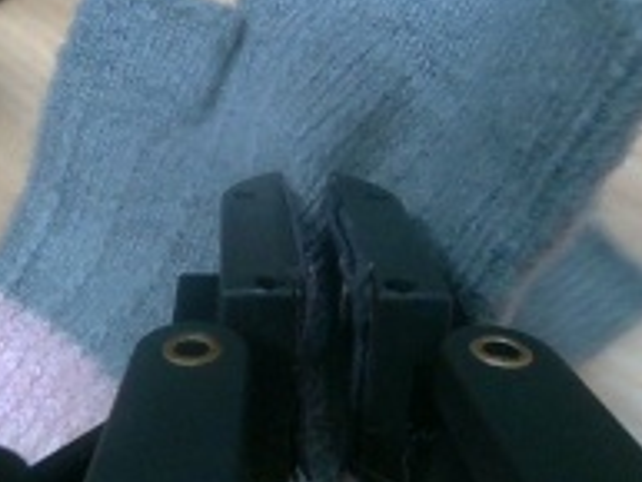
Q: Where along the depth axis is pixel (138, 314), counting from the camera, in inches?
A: 4.1 inches
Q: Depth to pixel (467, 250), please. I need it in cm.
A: 9.6 centimeters
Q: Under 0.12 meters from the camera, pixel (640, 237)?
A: No
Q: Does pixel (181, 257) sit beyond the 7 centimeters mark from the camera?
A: Yes
